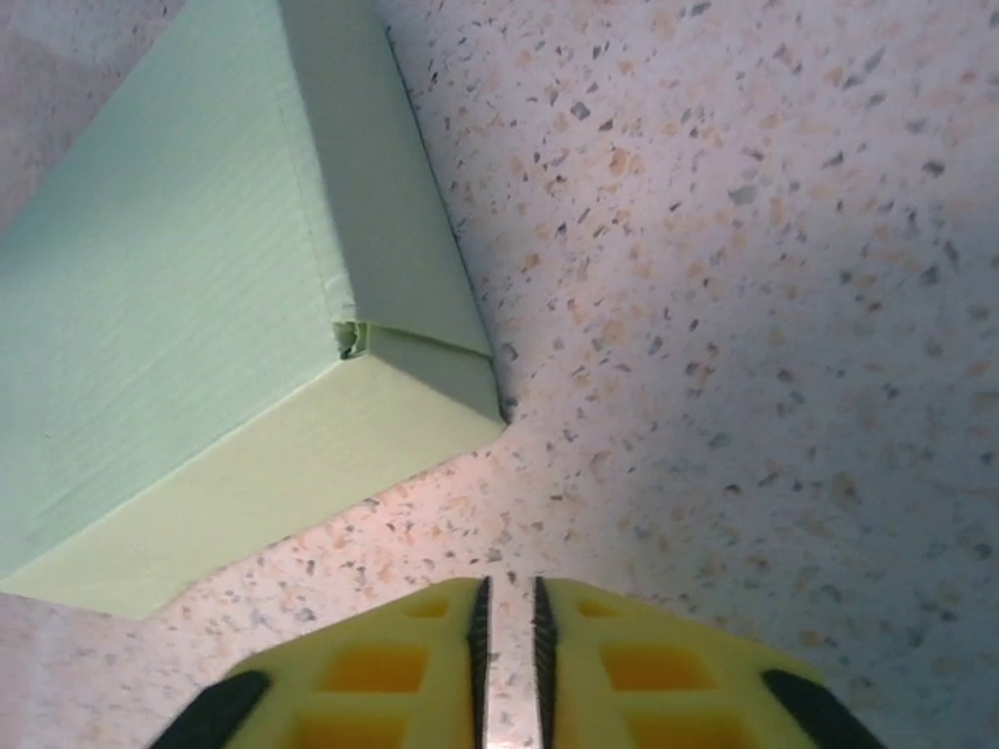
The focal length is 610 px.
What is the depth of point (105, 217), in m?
0.147
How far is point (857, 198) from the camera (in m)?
0.096
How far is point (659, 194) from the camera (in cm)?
11.5
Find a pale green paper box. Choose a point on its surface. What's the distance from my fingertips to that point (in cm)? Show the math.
Where the fingertips would meet: pixel (510, 607), depth: about 9.3 cm
Pale green paper box: pixel (244, 344), depth: about 11.3 cm
Ahead = object depth - fingertip depth = 11.3 - 9.3 = 2.0 cm
Right of the fingertips: about -4.9 cm
Down from the fingertips: about -4.1 cm
Straight-line distance = sqrt(ahead^2 + right^2 + down^2) = sqrt(2.0^2 + (-4.9)^2 + (-4.1)^2) = 6.7 cm
